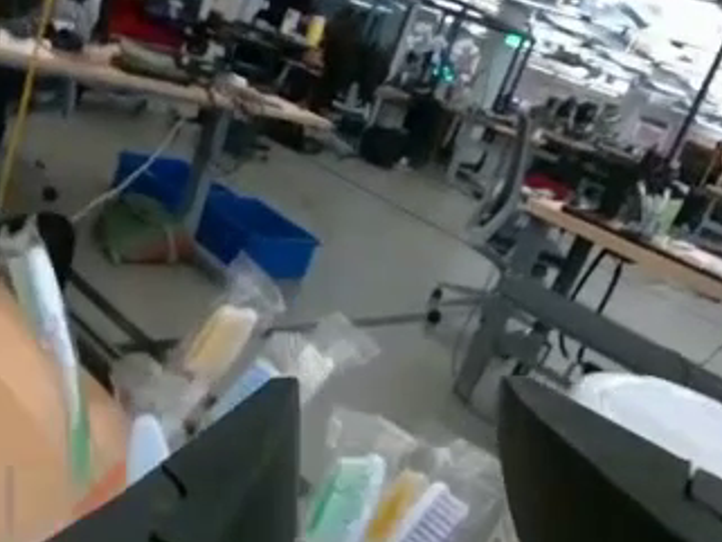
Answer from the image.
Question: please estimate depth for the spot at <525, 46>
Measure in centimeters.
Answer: 505.5 centimeters

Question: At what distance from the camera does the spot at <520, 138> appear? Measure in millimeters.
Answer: 3491 millimeters

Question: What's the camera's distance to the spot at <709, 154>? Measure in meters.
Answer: 4.047 meters

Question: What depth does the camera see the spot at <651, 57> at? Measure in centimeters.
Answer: 466.9 centimeters

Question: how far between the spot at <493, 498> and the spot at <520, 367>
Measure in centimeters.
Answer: 298.7 centimeters

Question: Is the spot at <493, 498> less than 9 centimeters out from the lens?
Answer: no

